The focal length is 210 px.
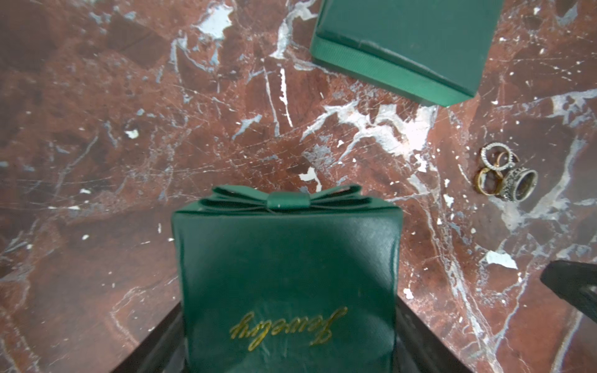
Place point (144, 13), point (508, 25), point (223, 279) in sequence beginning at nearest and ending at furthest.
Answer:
point (223, 279) → point (144, 13) → point (508, 25)

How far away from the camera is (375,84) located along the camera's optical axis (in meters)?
0.13

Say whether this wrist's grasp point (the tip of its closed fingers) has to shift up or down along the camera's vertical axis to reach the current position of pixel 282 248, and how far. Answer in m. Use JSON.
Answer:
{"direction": "up", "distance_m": 0.029}

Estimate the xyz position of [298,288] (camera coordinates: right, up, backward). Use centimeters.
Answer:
(0.1, -3.6, -7.7)

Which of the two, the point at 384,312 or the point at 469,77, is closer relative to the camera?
the point at 384,312

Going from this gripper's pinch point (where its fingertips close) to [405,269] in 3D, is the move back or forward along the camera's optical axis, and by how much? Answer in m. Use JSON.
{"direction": "forward", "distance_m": 0.052}

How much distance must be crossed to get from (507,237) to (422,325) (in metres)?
0.14

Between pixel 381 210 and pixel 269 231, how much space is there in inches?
1.63

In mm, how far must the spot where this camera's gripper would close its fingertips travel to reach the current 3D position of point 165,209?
95

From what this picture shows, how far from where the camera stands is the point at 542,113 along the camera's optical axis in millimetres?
147

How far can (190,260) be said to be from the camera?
74 millimetres

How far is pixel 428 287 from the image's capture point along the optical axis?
150 mm

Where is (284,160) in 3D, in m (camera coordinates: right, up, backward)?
(-0.008, 0.015, -0.133)

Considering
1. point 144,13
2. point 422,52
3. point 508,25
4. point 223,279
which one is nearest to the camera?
point 223,279

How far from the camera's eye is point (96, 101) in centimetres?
12.0

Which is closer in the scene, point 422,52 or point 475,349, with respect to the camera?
point 422,52

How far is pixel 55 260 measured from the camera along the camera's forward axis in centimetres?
12.5

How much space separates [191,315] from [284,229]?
45 millimetres

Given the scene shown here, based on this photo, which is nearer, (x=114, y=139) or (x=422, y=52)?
(x=422, y=52)

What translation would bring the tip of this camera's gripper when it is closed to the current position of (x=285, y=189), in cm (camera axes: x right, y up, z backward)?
(-0.7, 4.9, -3.9)

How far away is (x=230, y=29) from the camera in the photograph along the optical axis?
0.404 feet

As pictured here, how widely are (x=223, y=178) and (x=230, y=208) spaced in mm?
59

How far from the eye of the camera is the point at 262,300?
7.7cm

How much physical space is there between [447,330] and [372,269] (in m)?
0.13

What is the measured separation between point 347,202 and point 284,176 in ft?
0.20

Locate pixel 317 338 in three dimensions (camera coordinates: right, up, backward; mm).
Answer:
(8, -55, -80)

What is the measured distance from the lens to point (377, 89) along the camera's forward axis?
134 millimetres
